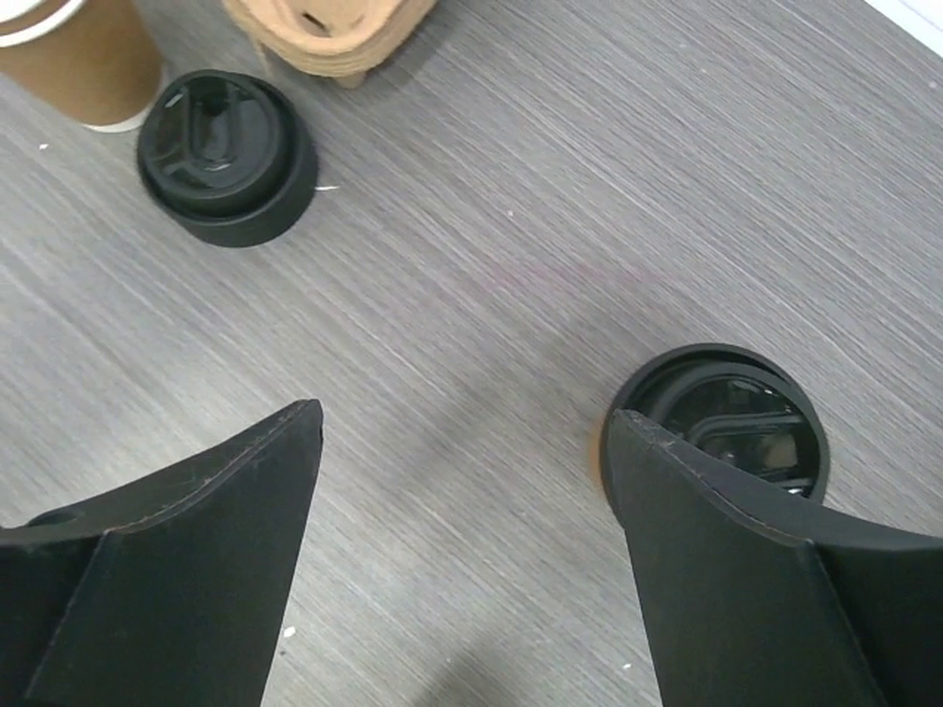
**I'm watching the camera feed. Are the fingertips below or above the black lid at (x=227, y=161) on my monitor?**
Below.

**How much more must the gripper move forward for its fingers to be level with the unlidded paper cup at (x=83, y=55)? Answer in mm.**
196 mm.

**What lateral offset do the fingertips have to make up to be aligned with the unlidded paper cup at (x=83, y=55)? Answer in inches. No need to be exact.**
7 in to the left.

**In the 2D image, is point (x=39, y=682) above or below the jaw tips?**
Below.

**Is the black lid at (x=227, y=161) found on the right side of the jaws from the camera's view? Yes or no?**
No.

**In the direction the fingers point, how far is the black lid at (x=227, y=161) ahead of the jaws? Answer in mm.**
177 mm.

